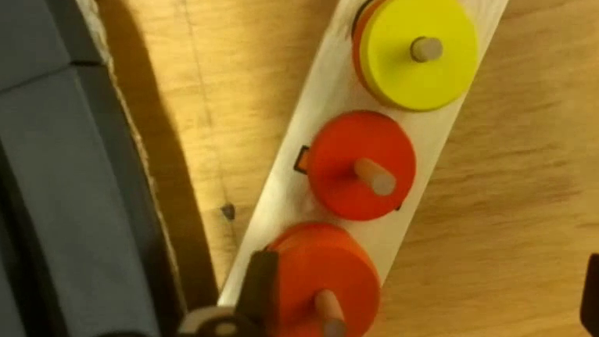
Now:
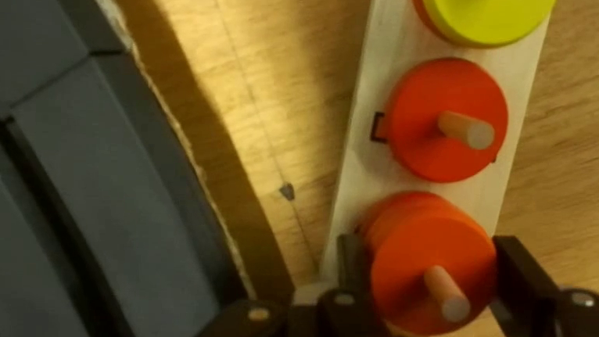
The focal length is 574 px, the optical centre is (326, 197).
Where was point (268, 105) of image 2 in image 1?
[223, 131]
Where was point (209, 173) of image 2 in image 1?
[160, 185]
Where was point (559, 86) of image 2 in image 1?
[481, 155]
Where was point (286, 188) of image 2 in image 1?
[228, 208]
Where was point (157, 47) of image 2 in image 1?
[129, 61]
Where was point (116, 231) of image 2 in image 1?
[65, 225]
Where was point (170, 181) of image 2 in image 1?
[124, 187]
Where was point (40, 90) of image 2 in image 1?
[17, 86]
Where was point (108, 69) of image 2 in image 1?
[85, 79]
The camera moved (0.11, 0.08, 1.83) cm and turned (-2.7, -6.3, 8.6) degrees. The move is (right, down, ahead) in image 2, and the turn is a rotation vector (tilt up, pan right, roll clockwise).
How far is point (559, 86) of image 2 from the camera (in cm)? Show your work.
Same point in image 1: (481, 155)
Lens distortion: small
Corrected for the turn = (481, 155) rotated by (2.7, 6.3, -8.6) degrees = (541, 97)
Disparity in x = 541 - 559 = -18 px
Pixels from centre = 541 - 326 = 215 px
Depth = (focal length * move right - pixels from centre * move ahead) / disparity = (574 * 0.11 - 215 * 1.83) / (-18) = (63.14 - 393.45) / (-18) = -330.31 / (-18) = 18.4 cm
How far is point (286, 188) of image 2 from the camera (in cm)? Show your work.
Same point in image 1: (228, 208)
Lens distortion: small
Corrected for the turn = (228, 208) rotated by (2.7, 6.3, -8.6) degrees = (292, 191)
Disparity in x = 292 - 286 = 6 px, too small to triangulate
Depth by eye: about 19.3 cm
